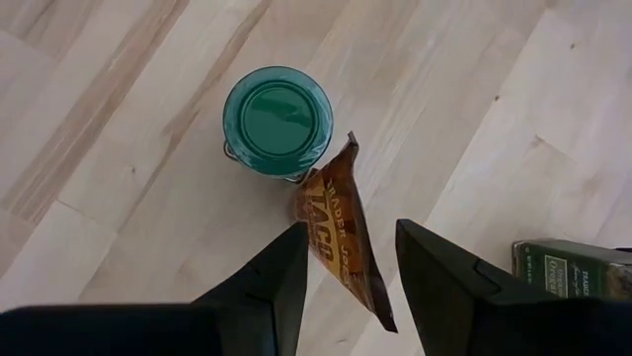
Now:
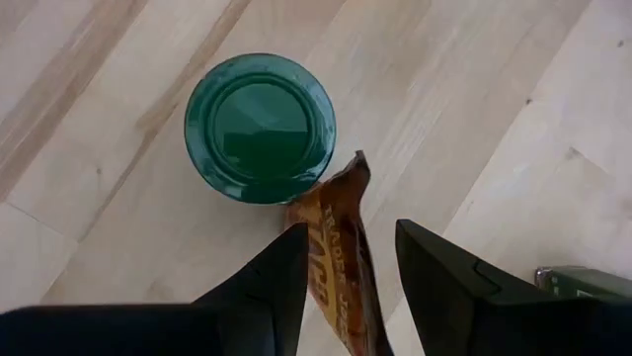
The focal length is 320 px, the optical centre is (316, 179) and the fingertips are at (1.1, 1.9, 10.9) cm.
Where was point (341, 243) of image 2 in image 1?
[340, 206]
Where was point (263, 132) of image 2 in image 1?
[280, 123]
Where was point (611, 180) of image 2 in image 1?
[573, 163]
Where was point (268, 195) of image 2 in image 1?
[284, 169]
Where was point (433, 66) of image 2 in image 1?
[412, 72]
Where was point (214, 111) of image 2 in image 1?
[244, 110]
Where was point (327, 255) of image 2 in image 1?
[330, 219]
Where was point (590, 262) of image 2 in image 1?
[558, 234]
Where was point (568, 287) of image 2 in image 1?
[537, 254]
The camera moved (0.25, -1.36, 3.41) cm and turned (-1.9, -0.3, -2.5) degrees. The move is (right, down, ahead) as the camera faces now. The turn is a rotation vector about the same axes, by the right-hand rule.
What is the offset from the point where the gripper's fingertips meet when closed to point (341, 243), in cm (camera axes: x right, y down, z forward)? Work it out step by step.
Match in image 1: (340, 206)
Lens distortion: small
Without the rotation = (340, 206) rotated by (1.9, 0.3, 2.5) degrees = (341, 196)
Shift in y = 196 - 243 = -47 px
Pixels from centre = 196 - 179 = 17 px
Depth = (focal length * move down - pixels from centre * move ahead) / shift = (320 * (-1.36) - 17 * 3.41) / (-47) = (-435.2 - 57.97) / (-47) = -493.17 / (-47) = 10.5 cm
Right of the camera = (x - centre x) * depth / focal length = (341 - 316) * 10.5 / 320 = 0.8 cm
Down from the camera = (y - centre y) * depth / focal length = (243 - 179) * 10.5 / 320 = 2.1 cm
From the fingertips = (right, down, depth) - fingertips = (0.8, 2.1, 10.5) - (1.1, 1.9, 10.9) = (-0.3, 0.2, -0.4) cm
Is that point where the fingertips would close? yes
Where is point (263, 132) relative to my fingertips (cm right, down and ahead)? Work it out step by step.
Match in image 1: (280, 123)
Lens distortion: small
Without the rotation = (280, 123) rotated by (1.9, 0.3, 2.5) degrees = (284, 111)
Shift in x = 284 - 263 = 21 px
Pixels from centre = 284 - 316 = -32 px
Depth = (focal length * move right - pixels from centre * move ahead) / shift = (320 * 0.25 - (-32) * 3.41) / 21 = (80 - (-109.12)) / 21 = 189.12 / 21 = 9.0 cm
Right of the camera = (x - centre x) * depth / focal length = (263 - 316) * 9.0 / 320 = -1.5 cm
Down from the camera = (y - centre y) * depth / focal length = (132 - 179) * 9.0 / 320 = -1.3 cm
From the fingertips = (right, down, depth) - fingertips = (-1.5, -1.3, 9.0) - (1.1, 1.9, 10.9) = (-2.6, -3.2, -1.9) cm
Is that point where the fingertips would close? no
